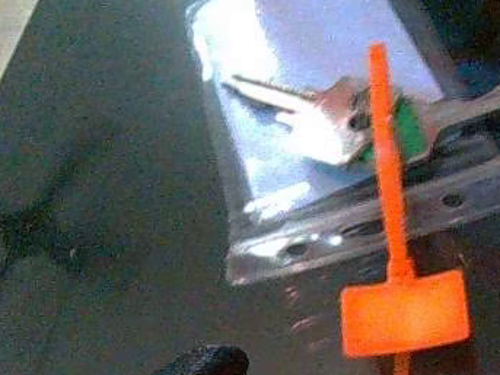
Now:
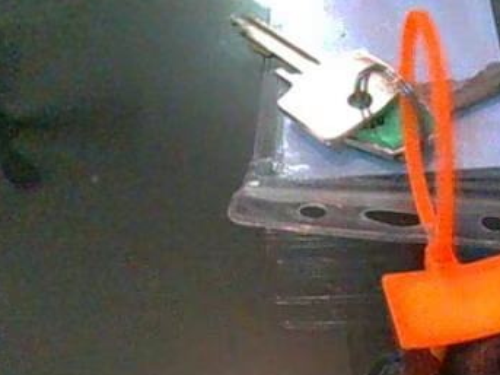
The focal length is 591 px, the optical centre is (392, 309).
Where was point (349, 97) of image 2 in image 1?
moved
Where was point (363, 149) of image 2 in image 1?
moved
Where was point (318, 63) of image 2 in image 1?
moved
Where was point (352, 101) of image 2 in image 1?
moved
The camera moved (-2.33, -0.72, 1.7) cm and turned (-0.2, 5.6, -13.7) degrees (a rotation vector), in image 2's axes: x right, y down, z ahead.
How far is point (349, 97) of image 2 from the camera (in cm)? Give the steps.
In image 1: it moved, so can't triangulate
Depth ≈ 12.5 cm
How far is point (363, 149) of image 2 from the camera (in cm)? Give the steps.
In image 1: it moved, so can't triangulate
Depth ≈ 12.3 cm
